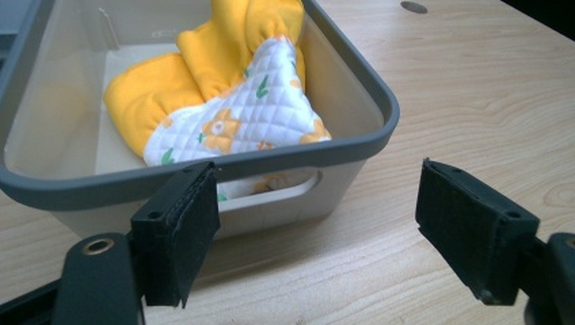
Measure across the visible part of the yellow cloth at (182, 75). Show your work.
Real size ≈ 16.2 cm
Edge pixels: (107, 108), (301, 24)
Apparent size = √((301 − 107)² + (108 − 24)²) = 211 px
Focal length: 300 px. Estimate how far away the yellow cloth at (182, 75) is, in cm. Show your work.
Depth = focal length × real size / apparent size = 300 × 16.2 / 211 = 23.0 cm
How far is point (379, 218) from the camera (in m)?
0.222
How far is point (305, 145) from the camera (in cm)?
13.3
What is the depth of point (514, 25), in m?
0.524
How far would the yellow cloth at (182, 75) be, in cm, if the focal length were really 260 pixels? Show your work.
Depth = focal length × real size / apparent size = 260 × 16.2 / 211 = 20.0 cm
